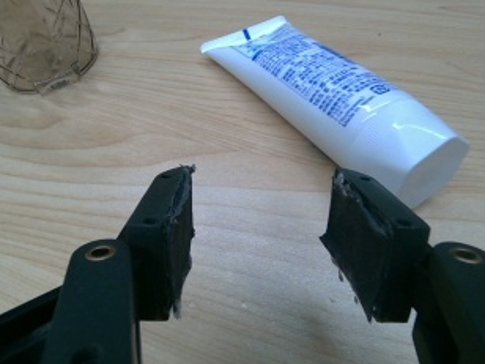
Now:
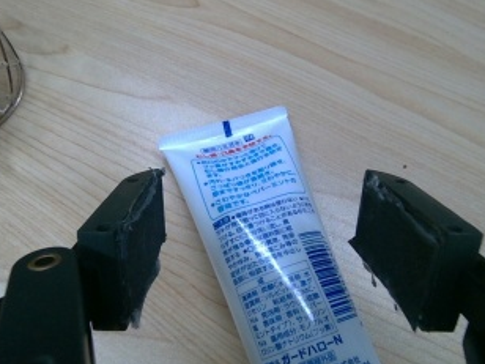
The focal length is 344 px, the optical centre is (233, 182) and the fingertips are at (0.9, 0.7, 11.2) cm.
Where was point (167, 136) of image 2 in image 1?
[206, 42]
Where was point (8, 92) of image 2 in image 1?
[90, 46]
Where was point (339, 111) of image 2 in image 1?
[322, 19]
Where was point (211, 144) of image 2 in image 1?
[239, 43]
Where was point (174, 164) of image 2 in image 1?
[216, 55]
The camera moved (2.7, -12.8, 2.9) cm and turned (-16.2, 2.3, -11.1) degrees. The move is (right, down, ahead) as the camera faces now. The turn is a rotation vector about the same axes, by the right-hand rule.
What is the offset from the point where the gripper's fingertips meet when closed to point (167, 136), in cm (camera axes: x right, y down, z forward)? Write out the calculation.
Same point in image 1: (206, 42)
Lens distortion: small
Corrected for the turn = (206, 42) rotated by (16.2, -2.3, 11.1) degrees = (229, -95)
Shift in y = -95 - 136 = -231 px
Pixels from centre = -95 - 182 = -277 px
Depth = (focal length * move down - pixels from centre * move ahead) / shift = (344 * (-12.8) - (-277) * 2.9) / (-231) = (-4403.2 - (-803.3)) / (-231) = -3599.9 / (-231) = 15.6 cm
Right of the camera = (x - centre x) * depth / focal length = (167 - 233) * 15.6 / 344 = -3.0 cm
Down from the camera = (y - centre y) * depth / focal length = (136 - 182) * 15.6 / 344 = -2.1 cm
From the fingertips = (right, down, depth) - fingertips = (-3.0, -2.1, 15.6) - (0.9, 0.7, 11.2) = (-3.9, -2.8, 4.4) cm
Between the fingers? no
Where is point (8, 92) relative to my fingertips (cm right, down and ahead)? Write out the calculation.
Same point in image 1: (90, 46)
Lens distortion: small
Corrected for the turn = (90, 46) rotated by (16.2, -2.3, 11.1) degrees = (90, -123)
Shift in y = -123 - 92 = -215 px
Pixels from centre = -123 - 182 = -305 px
Depth = (focal length * move down - pixels from centre * move ahead) / shift = (344 * (-12.8) - (-305) * 2.9) / (-215) = (-4403.2 - (-884.5)) / (-215) = -3518.7 / (-215) = 16.4 cm
Right of the camera ~ -10.9 cm
Down from the camera ~ -4.4 cm
From the fingertips = (right, down, depth) - fingertips = (-10.9, -4.4, 16.4) - (0.9, 0.7, 11.2) = (-11.8, -5.1, 5.2) cm
Between the fingers? no
